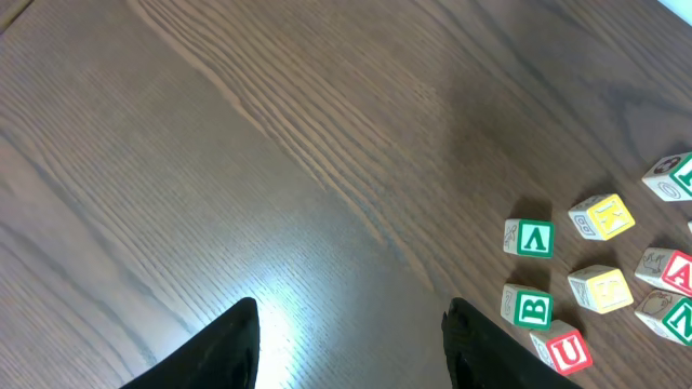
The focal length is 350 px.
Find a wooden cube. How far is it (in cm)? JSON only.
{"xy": [530, 233], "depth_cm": 29.6}
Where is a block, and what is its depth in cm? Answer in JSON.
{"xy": [597, 282], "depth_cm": 29.0}
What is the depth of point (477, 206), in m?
0.331
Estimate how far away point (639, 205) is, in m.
0.321
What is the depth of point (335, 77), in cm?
34.9
